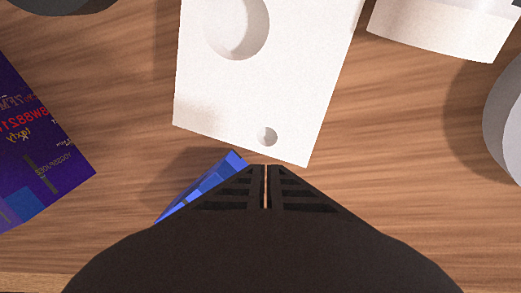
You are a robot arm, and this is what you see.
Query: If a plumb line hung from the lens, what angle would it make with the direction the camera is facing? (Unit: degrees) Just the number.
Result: 30
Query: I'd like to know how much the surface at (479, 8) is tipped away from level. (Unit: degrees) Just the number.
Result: 9
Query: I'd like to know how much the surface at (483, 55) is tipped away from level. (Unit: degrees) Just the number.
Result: 36
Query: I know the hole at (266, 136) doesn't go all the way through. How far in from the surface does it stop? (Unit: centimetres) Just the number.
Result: 0.9
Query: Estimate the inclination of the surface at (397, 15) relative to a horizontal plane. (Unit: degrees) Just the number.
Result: 45
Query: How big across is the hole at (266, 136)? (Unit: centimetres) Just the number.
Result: 1.2
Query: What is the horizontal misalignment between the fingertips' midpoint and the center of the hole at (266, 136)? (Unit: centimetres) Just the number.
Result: 1.2
